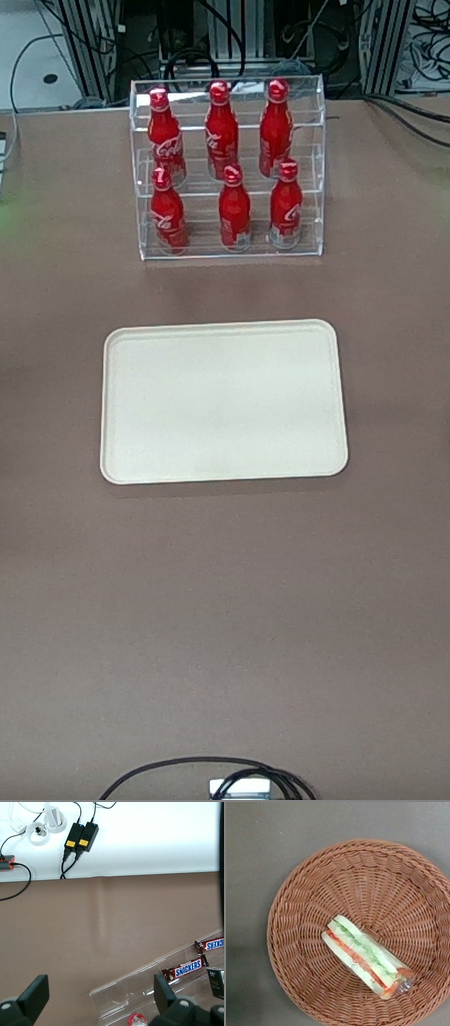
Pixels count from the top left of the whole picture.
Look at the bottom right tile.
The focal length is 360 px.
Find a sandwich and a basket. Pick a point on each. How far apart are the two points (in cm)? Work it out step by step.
Sandwich: pixel (366, 956), depth ≈ 49.5 cm
Basket: pixel (305, 883), depth ≈ 52.2 cm
Gap across the image ≈ 13.8 cm
Depth gap = 52.2 − 49.5 = 2.7 cm
Total distance = √(gap across the image² + depth gap²) = √(13.8² + 2.7²) = 14.1 cm
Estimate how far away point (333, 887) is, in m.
0.545
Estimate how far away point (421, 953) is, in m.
0.574
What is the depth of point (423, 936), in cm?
56.6
